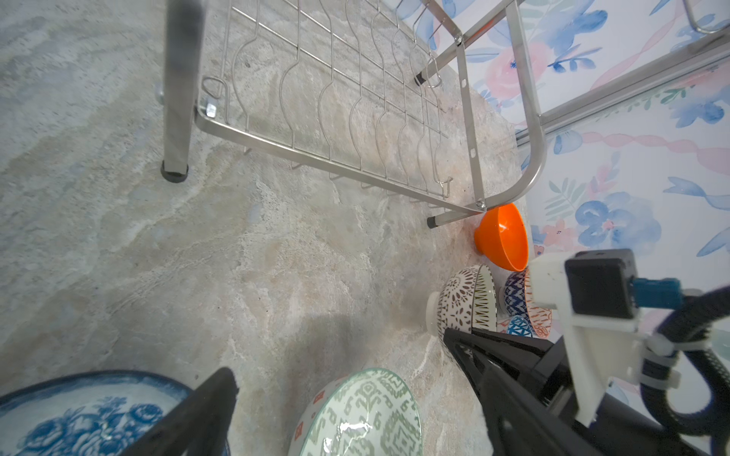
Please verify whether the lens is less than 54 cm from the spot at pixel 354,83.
Yes
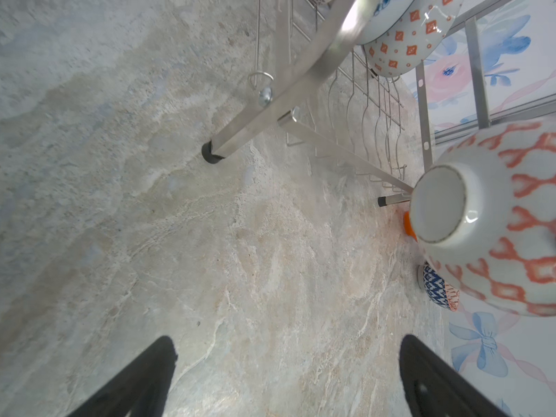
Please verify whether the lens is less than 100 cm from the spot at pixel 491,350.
Yes
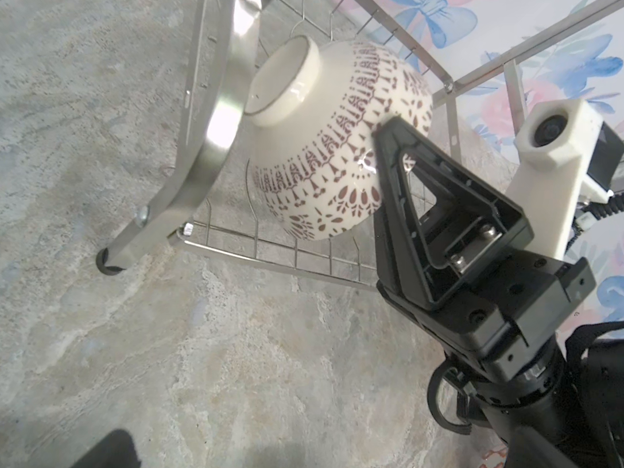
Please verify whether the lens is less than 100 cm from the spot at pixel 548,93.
Yes
